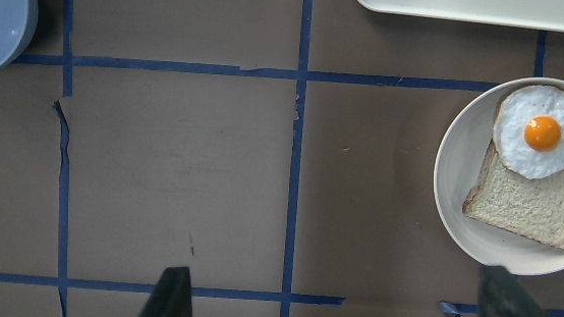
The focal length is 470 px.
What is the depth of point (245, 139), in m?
0.488
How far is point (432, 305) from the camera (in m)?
0.502
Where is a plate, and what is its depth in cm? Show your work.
Position in the image: (491, 245)
Opposite edges: (525, 78), (525, 274)
Size in pixels = 274 − 78 = 196 px
Actual size ≈ 19.7 cm
Distance from the camera = focal length × actual size / size in pixels = 470 × 19.7 / 196 = 47.2 cm
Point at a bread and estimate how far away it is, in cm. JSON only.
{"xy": [537, 209], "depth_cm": 47.2}
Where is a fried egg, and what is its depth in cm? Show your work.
Position in the image: (541, 124)
Opposite edges: (518, 172), (560, 89)
Size in pixels = √((560 − 518)² + (172 − 89)²) = 93 px
Actual size ≈ 9.0 cm
Distance from the camera = focal length × actual size / size in pixels = 470 × 9.0 / 93 = 45.5 cm
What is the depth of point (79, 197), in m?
0.495
